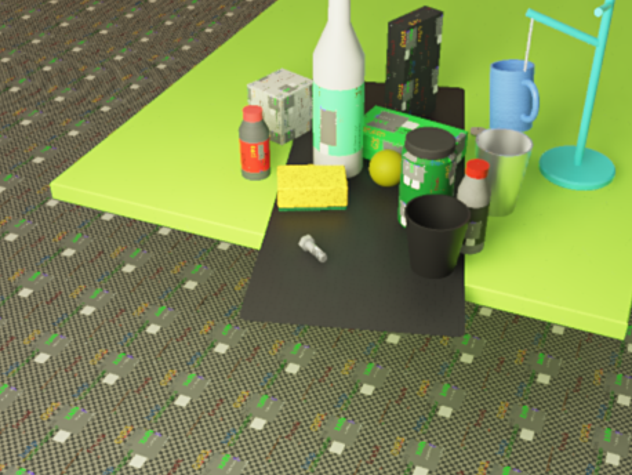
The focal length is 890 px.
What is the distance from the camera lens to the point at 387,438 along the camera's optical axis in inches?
68.94

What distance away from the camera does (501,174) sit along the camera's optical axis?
124.0cm

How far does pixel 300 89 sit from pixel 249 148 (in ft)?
0.53

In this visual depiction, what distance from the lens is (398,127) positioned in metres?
1.42

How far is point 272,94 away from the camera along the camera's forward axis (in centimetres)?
142.1

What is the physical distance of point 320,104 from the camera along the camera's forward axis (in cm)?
131.5

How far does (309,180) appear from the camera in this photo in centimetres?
130.0

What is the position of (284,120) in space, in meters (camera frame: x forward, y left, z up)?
(1.440, 0.049, 0.187)

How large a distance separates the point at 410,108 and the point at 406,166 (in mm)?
317

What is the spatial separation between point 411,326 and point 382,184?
0.31 m

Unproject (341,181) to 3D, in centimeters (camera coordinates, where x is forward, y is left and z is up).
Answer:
(129.6, -3.7, 8.1)

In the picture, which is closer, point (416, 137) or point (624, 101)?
point (416, 137)

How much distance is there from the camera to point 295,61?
5.660ft

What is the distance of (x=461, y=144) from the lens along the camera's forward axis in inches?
55.20

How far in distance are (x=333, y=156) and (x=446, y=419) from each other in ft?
2.30
